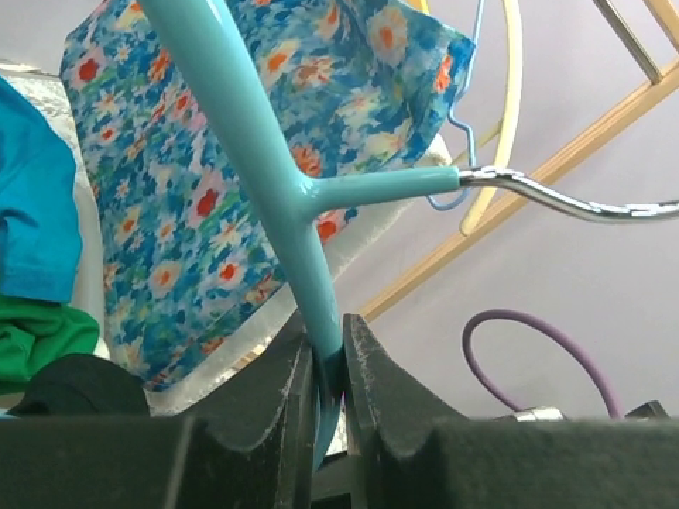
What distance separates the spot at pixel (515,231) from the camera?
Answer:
The spot at pixel (515,231) has a depth from the camera of 0.729 m.
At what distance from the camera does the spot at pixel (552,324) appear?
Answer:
Relative to the camera, the spot at pixel (552,324) sits at a depth of 0.738 m.
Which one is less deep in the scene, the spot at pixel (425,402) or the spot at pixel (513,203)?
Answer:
Looking at the spot at pixel (425,402) and the spot at pixel (513,203), the camera sits closer to the spot at pixel (425,402).
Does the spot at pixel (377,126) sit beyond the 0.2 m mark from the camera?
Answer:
yes
